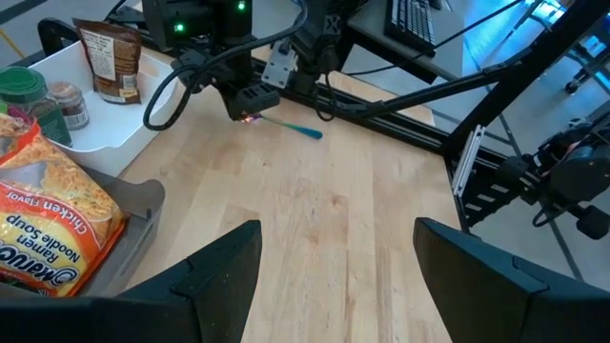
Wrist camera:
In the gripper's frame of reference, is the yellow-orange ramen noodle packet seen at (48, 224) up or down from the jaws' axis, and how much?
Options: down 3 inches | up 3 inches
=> down 3 inches
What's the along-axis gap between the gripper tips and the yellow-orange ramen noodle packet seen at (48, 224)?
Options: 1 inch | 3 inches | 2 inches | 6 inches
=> 6 inches
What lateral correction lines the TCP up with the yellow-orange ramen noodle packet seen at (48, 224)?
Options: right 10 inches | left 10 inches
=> left 10 inches
